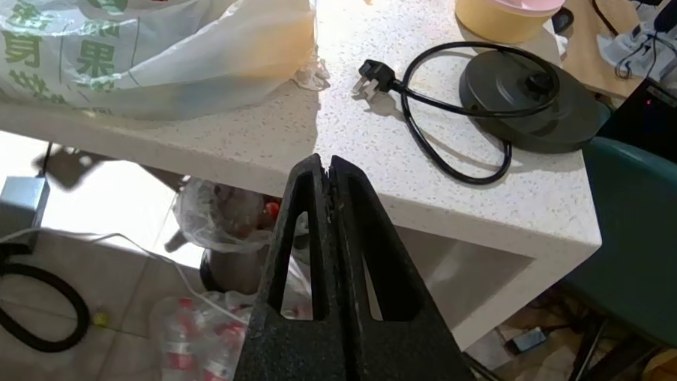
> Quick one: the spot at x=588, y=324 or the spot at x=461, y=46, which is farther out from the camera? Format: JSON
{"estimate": "spot at x=588, y=324"}
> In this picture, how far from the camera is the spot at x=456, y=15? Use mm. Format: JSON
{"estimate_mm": 584}
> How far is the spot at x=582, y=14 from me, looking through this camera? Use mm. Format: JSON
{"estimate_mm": 1115}
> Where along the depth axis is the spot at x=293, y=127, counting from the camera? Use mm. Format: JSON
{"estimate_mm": 437}
